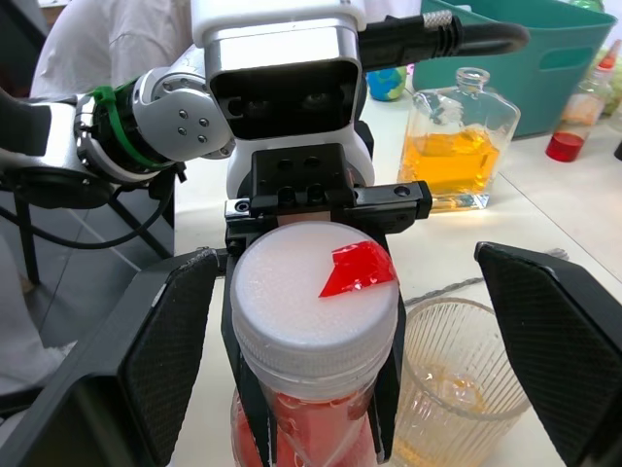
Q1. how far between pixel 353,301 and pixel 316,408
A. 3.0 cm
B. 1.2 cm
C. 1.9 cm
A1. A

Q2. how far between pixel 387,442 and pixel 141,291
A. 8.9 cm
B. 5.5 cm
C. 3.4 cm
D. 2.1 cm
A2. A

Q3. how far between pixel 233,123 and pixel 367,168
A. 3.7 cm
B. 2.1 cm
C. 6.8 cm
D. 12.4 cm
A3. C

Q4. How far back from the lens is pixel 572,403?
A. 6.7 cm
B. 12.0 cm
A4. A

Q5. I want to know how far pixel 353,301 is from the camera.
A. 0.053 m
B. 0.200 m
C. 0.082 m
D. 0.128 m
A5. C

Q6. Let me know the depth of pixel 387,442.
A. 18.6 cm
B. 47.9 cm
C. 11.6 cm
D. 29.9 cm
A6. C

